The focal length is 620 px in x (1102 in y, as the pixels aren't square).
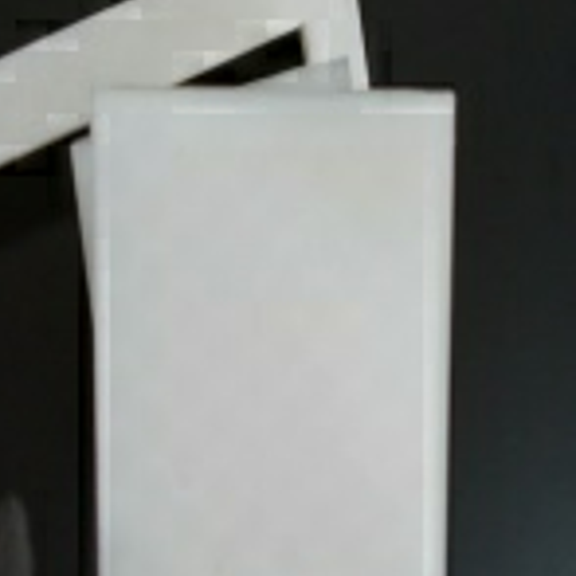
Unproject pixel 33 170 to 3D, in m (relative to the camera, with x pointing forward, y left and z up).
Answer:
(0.255, 0.104, 0.027)

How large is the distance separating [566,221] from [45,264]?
0.738 ft

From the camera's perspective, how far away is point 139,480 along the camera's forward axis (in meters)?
0.100

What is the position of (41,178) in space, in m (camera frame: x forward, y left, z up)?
(0.255, 0.101, 0.025)

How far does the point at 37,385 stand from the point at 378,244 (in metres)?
0.206

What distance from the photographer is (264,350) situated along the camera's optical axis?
9.8cm

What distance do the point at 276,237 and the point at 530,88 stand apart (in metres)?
0.206

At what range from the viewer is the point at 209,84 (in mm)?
256

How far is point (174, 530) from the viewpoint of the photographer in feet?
0.330

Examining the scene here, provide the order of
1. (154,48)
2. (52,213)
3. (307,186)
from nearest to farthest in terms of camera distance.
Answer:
(307,186)
(154,48)
(52,213)

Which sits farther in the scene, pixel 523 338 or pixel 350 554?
pixel 523 338

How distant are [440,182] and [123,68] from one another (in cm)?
15.4

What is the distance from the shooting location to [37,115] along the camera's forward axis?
0.732 feet

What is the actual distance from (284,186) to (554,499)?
0.773 ft

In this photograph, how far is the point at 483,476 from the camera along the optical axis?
0.927 feet

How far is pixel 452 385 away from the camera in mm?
278

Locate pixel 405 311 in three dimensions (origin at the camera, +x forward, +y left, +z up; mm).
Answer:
(99, -19, -2)

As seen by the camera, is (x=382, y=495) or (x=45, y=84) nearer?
(x=382, y=495)

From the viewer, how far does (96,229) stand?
0.317ft

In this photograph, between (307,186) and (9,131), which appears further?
(9,131)

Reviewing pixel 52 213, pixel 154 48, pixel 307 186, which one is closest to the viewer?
pixel 307 186

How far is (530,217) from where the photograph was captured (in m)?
0.272

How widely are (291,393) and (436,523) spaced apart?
27 mm
